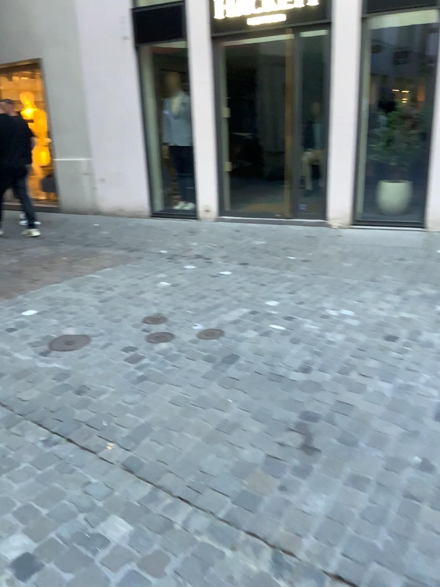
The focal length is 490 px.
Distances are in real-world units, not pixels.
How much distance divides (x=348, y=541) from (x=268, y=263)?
10.6ft

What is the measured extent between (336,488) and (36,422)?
4.51ft

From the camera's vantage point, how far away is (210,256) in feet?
16.2

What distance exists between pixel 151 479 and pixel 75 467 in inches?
12.7

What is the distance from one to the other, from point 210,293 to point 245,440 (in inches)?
73.2

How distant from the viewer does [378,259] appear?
186 inches

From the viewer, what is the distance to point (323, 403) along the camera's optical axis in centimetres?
233

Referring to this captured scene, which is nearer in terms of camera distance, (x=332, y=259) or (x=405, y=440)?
(x=405, y=440)

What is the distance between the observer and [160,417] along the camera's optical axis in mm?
2279

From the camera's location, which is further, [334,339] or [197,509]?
[334,339]

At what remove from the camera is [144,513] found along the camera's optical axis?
5.69 ft

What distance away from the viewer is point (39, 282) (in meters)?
4.34

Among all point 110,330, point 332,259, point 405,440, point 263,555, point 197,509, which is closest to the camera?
point 263,555

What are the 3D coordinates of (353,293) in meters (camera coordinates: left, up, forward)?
(-1.03, -0.05, 3.77)

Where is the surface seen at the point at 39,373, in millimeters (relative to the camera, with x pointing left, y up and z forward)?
(1004, -483, 2729)

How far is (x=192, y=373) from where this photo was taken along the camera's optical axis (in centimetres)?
265

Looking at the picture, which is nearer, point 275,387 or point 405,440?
point 405,440

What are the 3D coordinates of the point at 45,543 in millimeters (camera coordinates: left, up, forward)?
(569, -841, 1606)

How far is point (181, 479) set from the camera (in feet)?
6.21

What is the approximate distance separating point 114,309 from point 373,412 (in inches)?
80.9

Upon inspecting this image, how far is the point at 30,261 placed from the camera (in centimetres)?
498

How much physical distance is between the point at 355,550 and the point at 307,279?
9.02 ft

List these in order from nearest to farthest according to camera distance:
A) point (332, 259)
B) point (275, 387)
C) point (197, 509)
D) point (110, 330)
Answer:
1. point (197, 509)
2. point (275, 387)
3. point (110, 330)
4. point (332, 259)
